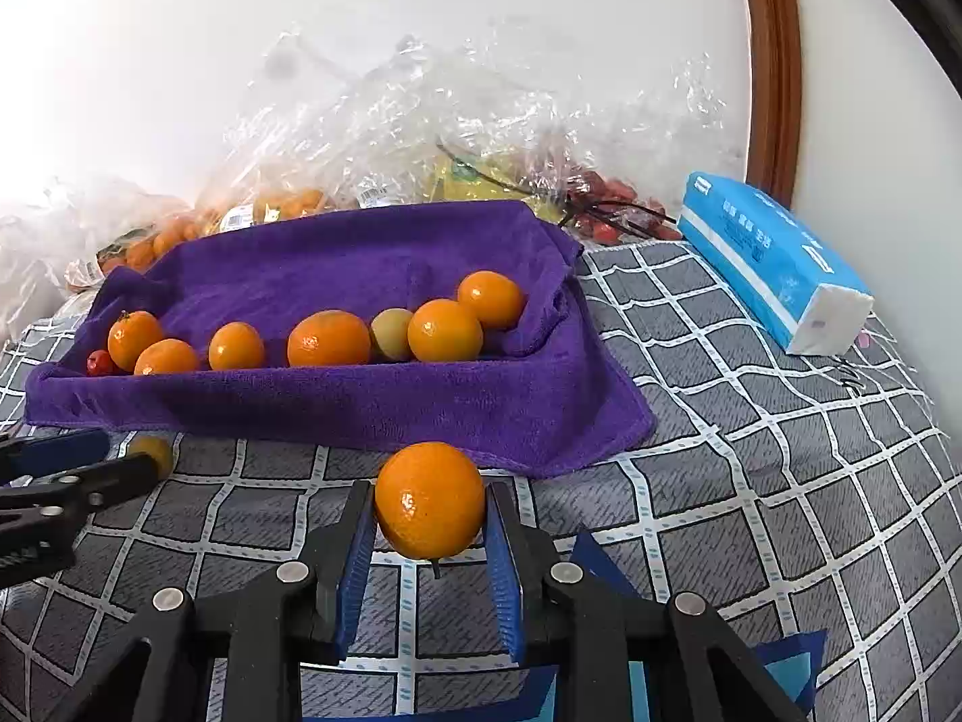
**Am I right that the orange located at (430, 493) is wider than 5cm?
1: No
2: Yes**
1

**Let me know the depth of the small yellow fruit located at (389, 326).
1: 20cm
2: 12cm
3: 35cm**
1

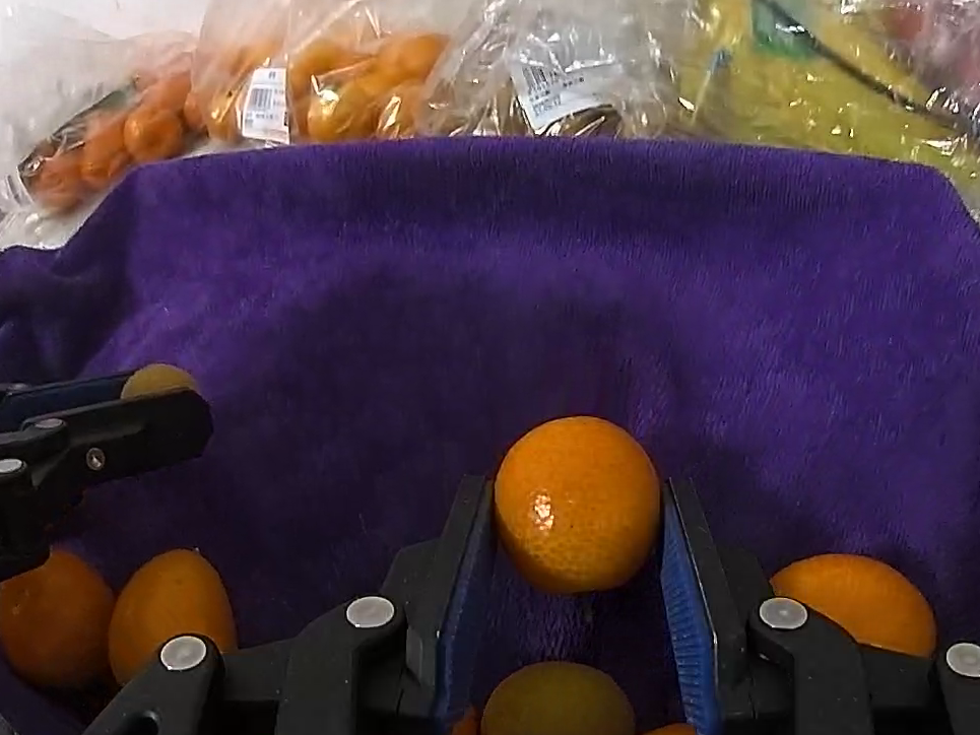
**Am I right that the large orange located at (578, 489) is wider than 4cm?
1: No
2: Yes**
1

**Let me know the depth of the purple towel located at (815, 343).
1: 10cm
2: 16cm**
2

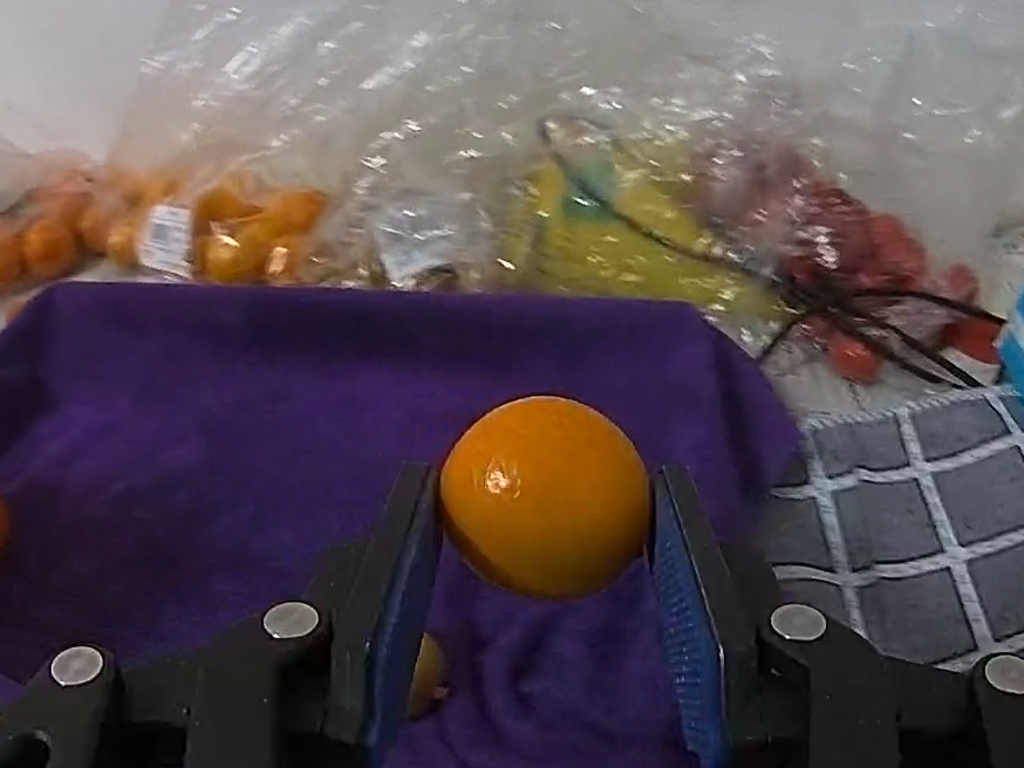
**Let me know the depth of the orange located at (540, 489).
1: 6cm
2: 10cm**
2

